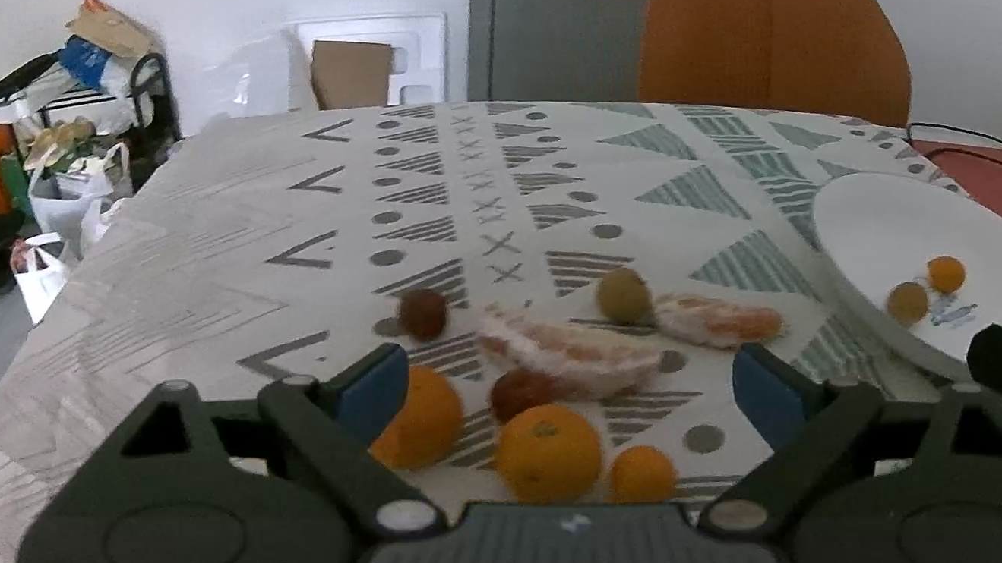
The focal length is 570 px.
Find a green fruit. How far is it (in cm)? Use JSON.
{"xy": [623, 297], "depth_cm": 27.1}
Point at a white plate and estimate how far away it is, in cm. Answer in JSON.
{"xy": [880, 225], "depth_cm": 34.5}
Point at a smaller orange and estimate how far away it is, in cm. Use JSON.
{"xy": [644, 475], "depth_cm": 18.5}
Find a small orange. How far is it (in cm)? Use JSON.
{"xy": [547, 458], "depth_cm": 17.9}
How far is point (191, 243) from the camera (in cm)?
29.0
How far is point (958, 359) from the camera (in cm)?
21.2
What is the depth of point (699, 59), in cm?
70.8
